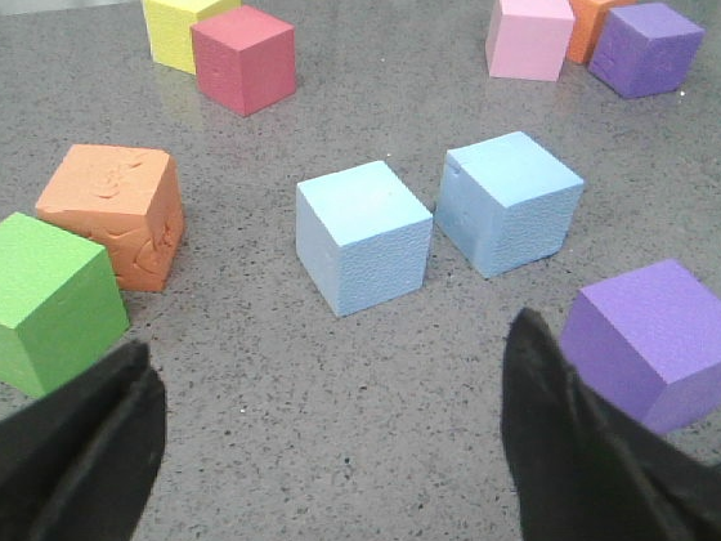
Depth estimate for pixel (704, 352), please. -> 291 mm
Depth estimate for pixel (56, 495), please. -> 78 mm
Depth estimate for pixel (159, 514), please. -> 285 mm
